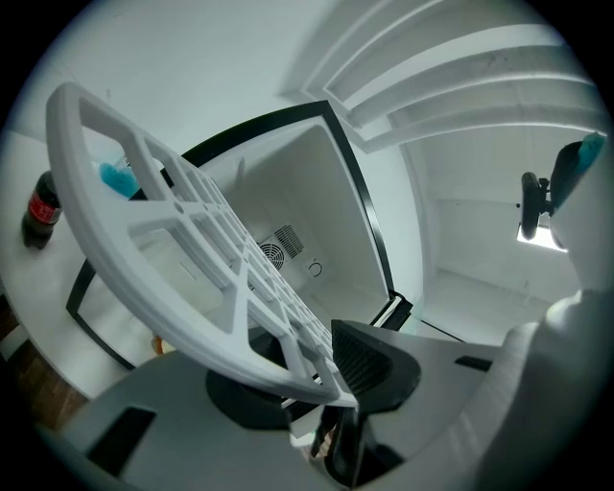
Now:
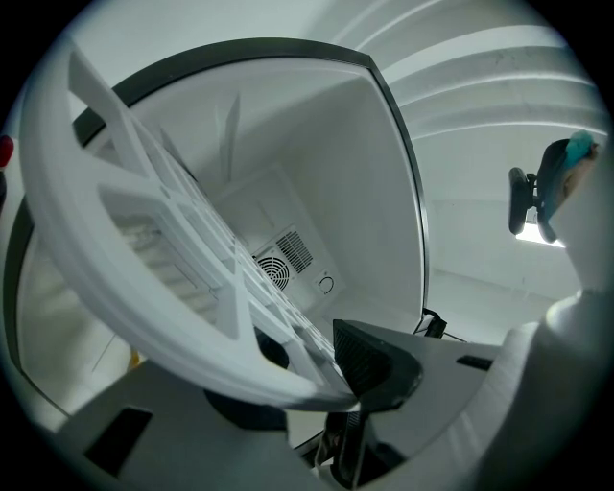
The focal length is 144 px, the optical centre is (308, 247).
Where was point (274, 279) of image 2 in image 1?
[272, 261]
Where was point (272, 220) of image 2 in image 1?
[272, 216]
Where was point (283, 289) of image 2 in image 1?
[279, 269]
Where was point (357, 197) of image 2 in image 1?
[326, 200]
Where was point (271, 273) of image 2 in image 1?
[270, 256]
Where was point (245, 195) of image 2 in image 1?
[251, 197]
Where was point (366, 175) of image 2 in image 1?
[328, 186]
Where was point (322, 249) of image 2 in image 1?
[311, 240]
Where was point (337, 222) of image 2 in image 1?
[318, 218]
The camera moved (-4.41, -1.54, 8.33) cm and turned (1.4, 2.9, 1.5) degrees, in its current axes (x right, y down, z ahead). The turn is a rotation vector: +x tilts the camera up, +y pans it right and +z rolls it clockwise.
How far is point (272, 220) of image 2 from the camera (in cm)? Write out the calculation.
In image 1: (272, 216)
Lens distortion: small
Corrected for the turn = (272, 216) rotated by (-1.4, -2.9, -1.5) degrees = (264, 220)
Disparity in x = 264 − 272 = -8 px, too small to triangulate
Depth ≈ 26.2 cm
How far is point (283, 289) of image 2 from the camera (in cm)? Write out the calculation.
In image 1: (279, 269)
Lens distortion: small
Corrected for the turn = (279, 269) rotated by (-1.4, -2.9, -1.5) degrees = (272, 274)
Disparity in y = 274 − 289 = -15 px
Pixels from centre = 274 − 247 = 27 px
Depth = (focal length × move down − pixels from centre × move ahead) / disparity = (144 × (-1.54) − 27 × 8.33) / (-15) = (-221.76 − 224.91) / (-15) = -446.67 / (-15) = 29.8 cm
